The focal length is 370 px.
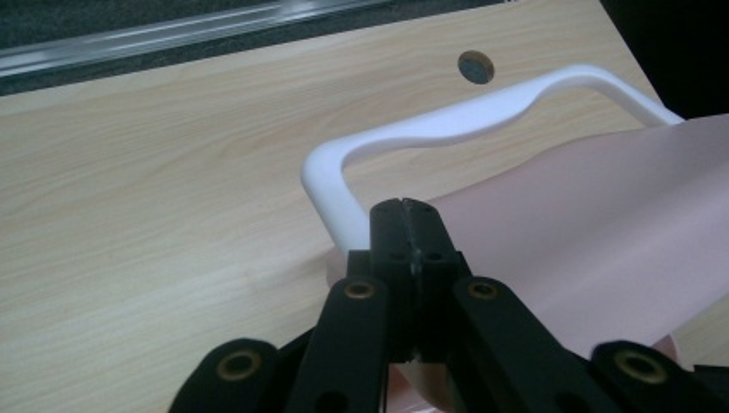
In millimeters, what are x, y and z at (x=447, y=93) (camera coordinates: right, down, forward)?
(98, -134, 442)

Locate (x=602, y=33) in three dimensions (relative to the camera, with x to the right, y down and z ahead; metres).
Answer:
(0.335, -0.244, 0.522)

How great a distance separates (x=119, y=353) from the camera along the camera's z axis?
30.8 cm

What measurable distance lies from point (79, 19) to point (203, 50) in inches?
13.27

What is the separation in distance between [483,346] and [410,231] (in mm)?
39

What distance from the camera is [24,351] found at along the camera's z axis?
0.296 m

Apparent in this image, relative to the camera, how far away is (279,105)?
0.397m

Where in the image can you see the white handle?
(447, 129)

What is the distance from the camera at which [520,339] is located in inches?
2.38

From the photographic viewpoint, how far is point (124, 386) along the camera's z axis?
30.2 cm

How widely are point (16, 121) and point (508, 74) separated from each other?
52.4 centimetres

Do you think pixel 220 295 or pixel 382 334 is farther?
pixel 220 295

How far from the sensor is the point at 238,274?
34.3cm

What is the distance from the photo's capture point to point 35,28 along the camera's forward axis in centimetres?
102.9

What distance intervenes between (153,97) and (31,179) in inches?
5.05

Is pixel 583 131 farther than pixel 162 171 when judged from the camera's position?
Yes

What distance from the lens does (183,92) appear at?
1.248 feet

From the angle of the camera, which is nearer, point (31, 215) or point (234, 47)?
point (31, 215)
